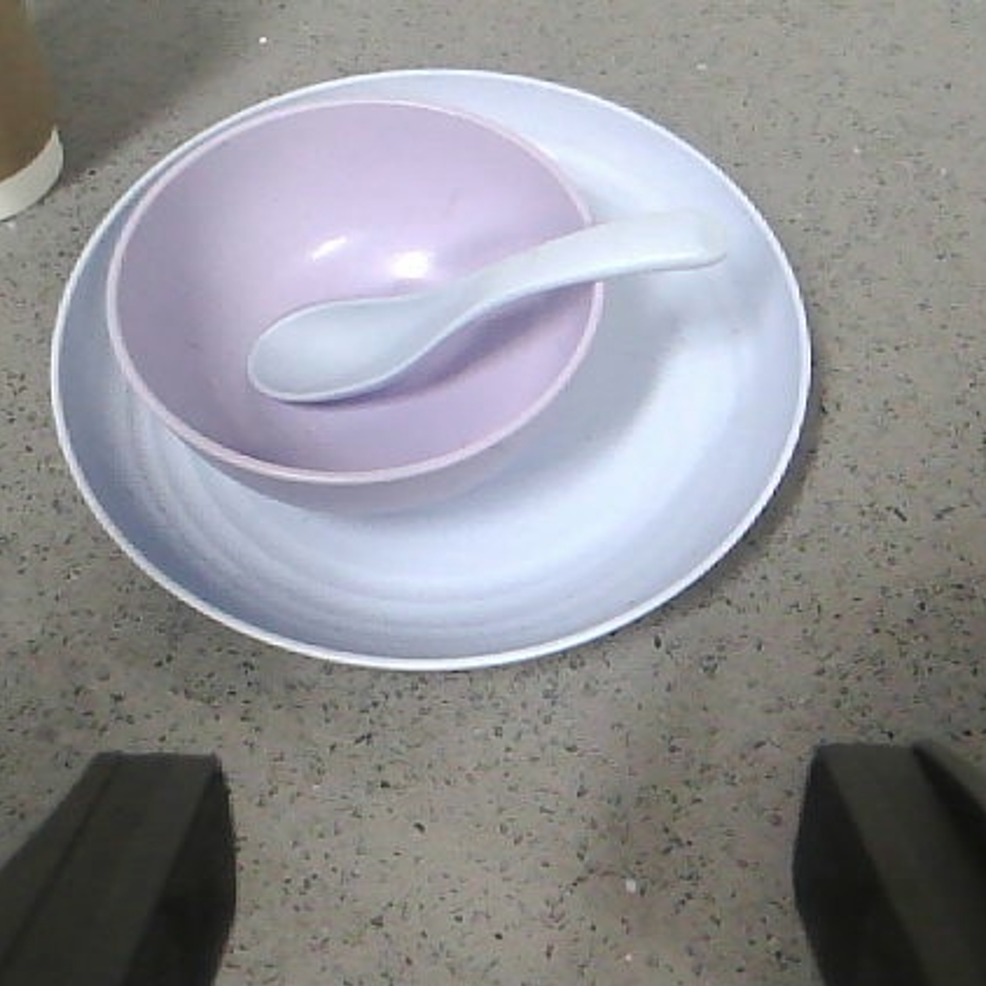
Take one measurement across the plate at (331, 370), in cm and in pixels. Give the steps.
Real span ≈ 22.2 cm
Endpoints: (52, 370), (809, 370)
Apparent span = 809 - 52 = 757 px
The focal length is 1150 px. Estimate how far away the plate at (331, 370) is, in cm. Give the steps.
Depth = focal length × real span / apparent span = 1150 × 22.2 / 757 = 33.7 cm
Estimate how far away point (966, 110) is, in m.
0.441
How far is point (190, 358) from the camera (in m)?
0.340
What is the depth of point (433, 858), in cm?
29.9
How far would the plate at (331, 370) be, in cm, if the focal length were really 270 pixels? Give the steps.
Depth = focal length × real span / apparent span = 270 × 22.2 / 757 = 7.9 cm
